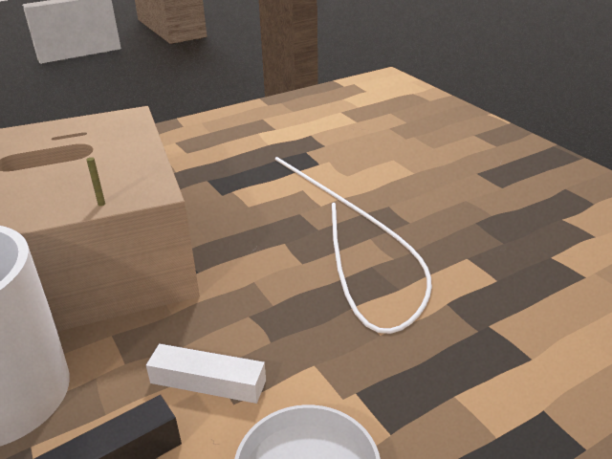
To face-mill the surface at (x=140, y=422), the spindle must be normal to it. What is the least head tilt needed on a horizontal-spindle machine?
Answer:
90 degrees
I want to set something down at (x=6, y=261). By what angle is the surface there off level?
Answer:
90 degrees
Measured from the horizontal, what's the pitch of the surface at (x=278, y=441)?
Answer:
0 degrees
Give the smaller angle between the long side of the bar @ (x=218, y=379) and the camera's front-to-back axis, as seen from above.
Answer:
75 degrees
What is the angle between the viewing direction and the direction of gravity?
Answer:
55 degrees
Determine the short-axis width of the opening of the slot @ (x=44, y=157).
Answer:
27 millimetres
